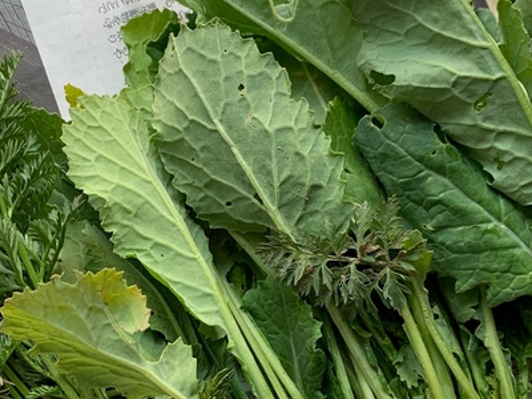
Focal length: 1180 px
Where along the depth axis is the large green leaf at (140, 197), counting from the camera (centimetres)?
That's 44.3 centimetres.
